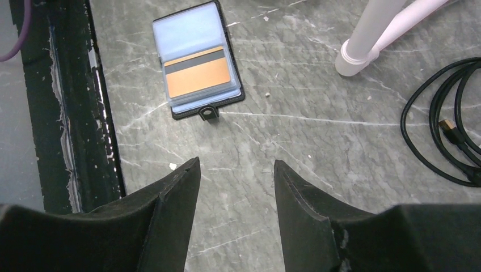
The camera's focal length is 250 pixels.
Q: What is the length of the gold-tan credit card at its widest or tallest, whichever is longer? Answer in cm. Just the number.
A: 8.6
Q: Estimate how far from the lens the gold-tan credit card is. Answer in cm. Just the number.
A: 33.1
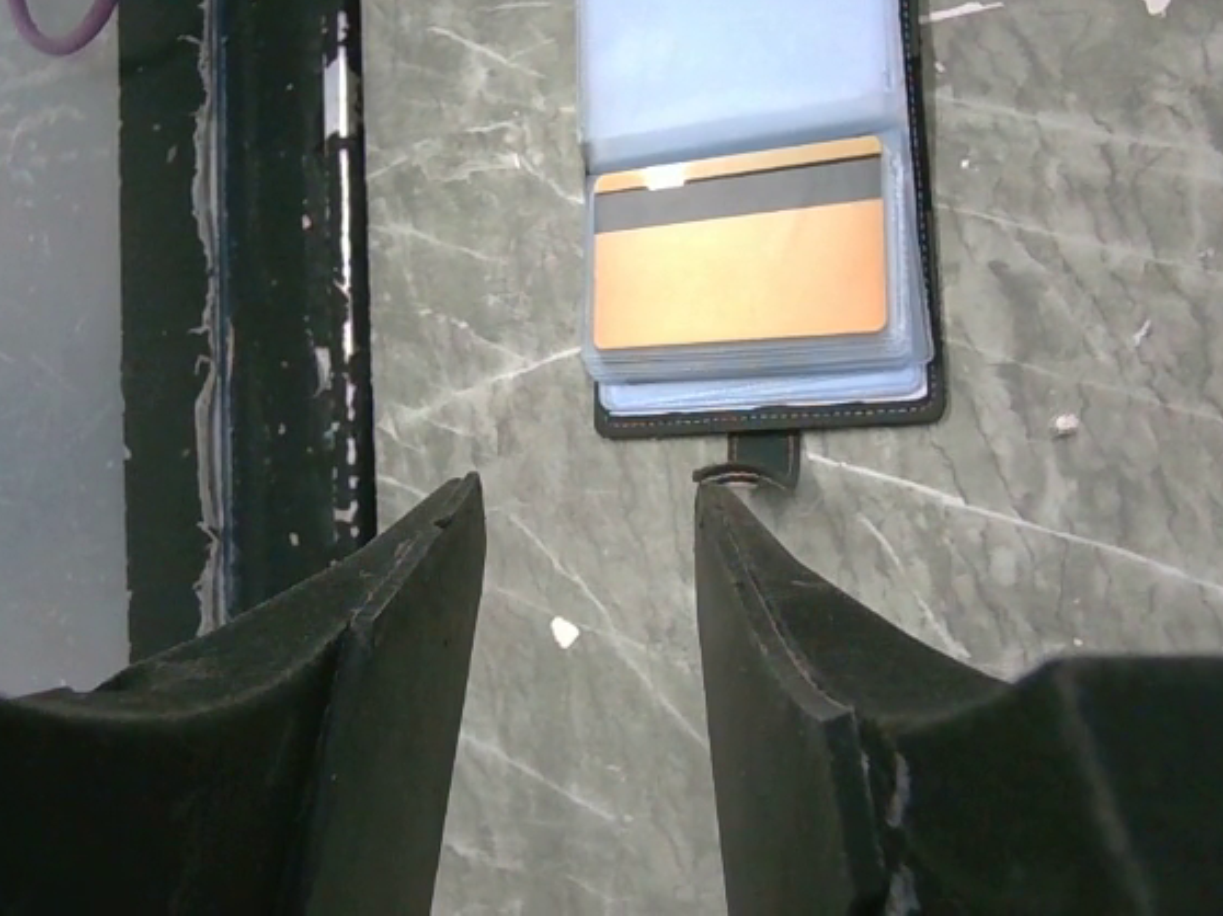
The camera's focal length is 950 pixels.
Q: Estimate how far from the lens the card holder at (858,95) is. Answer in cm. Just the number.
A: 25.9
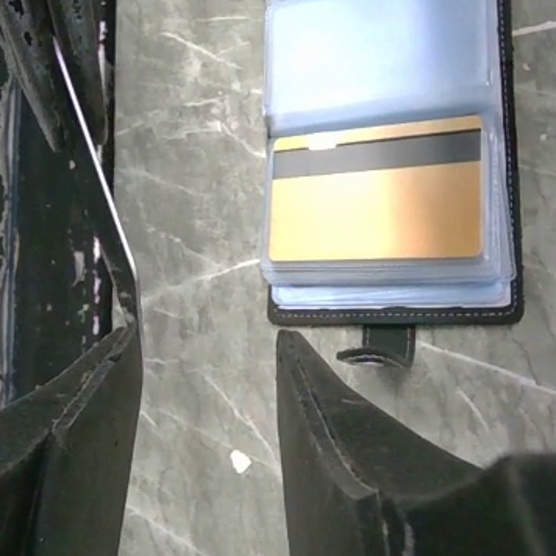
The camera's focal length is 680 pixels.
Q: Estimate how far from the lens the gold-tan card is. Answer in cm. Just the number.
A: 26.8
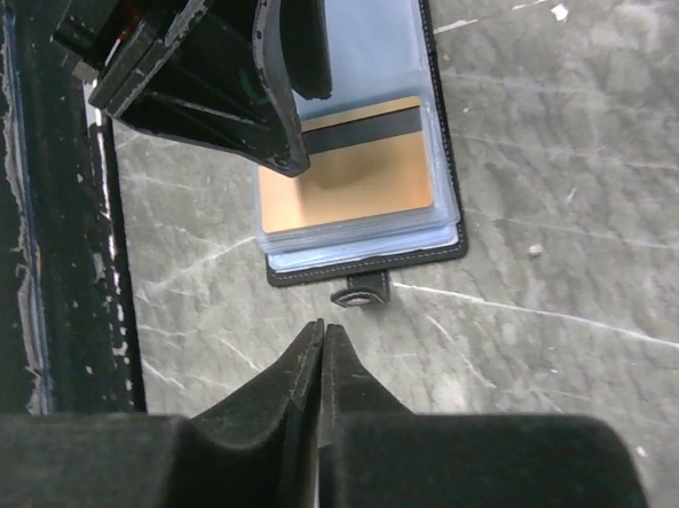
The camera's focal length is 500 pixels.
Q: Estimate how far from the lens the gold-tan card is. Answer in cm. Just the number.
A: 23.7
